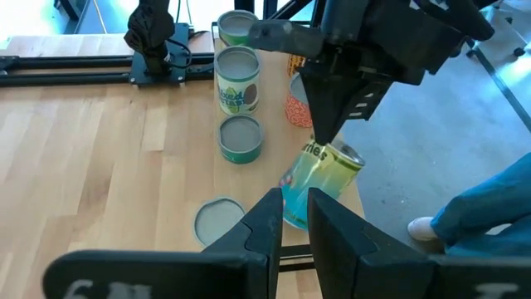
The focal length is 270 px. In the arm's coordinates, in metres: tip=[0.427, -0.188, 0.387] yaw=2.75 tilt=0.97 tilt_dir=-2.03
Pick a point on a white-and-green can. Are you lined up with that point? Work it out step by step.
White-and-green can: pixel (236, 61)
Going straight down, the gripper lands: below the picture
Error right in the picture ≈ -0.041 m
Error up in the picture ≈ 0.271 m
Picture right, in the arm's axes = (cos(yaw), sin(yaw)) = (cos(2.75), sin(2.75)) = (-0.924, 0.382)
Picture up, in the arm's axes = (-sin(yaw), cos(yaw)) = (-0.382, -0.924)
Move = error right · picture right + error up · picture up = -0.041 · (-0.924, 0.382) + 0.271 · (-0.382, -0.924) = (-0.066, -0.266) m
Target = tip + move = (0.427, -0.188) + (-0.066, -0.266) = (0.361, -0.454) m
Length of the move = √((-0.066)² + (-0.266)²) = 0.274 m
Lined up (within 0.02 m)? 0.274 ≥ 0.02, so no
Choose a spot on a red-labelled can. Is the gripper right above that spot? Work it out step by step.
Red-labelled can: pixel (295, 109)
Going straight down, the gripper lands: below the picture
Error right in the picture ≈ 0.048 m
Error up in the picture ≈ 0.234 m
Picture right, in the arm's axes = (cos(yaw), sin(yaw)) = (cos(2.75), sin(2.75)) = (-0.924, 0.382)
Picture up, in the arm's axes = (-sin(yaw), cos(yaw)) = (-0.382, -0.924)
Move = error right · picture right + error up · picture up = 0.048 · (-0.924, 0.382) + 0.234 · (-0.382, -0.924) = (-0.134, -0.198) m
Target = tip + move = (0.427, -0.188) + (-0.134, -0.198) = (0.293, -0.386) m
Length of the move = √((-0.134)² + (-0.198)²) = 0.239 m
Lined up (within 0.02 m)? 0.239 ≥ 0.02, so no
